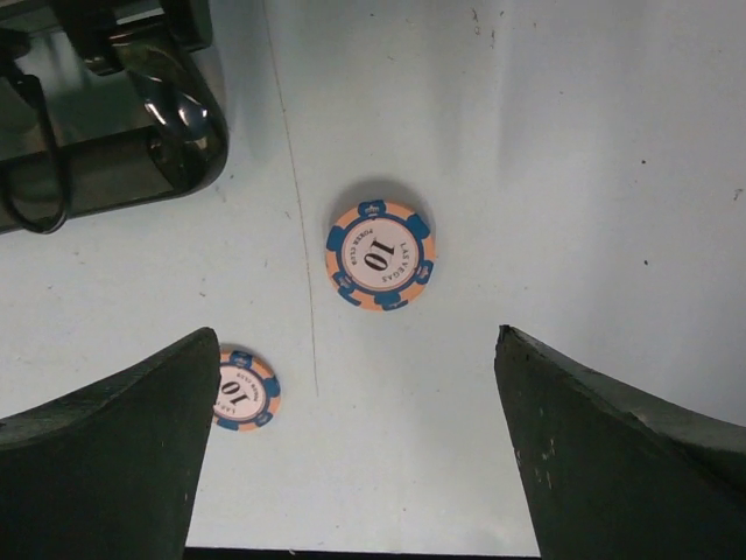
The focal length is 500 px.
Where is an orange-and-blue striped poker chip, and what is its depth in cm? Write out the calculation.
Pixel: (380, 238)
Endpoints: (326, 255), (435, 255)
Apparent size = 435 − 326 = 109 px
Real size ≈ 4.0 cm
Depth = focal length × real size ÷ apparent size = 500 × 4.0 ÷ 109 = 18.3 cm
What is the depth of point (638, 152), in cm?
16.7
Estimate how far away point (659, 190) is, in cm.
17.1
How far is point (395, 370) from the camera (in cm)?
20.8
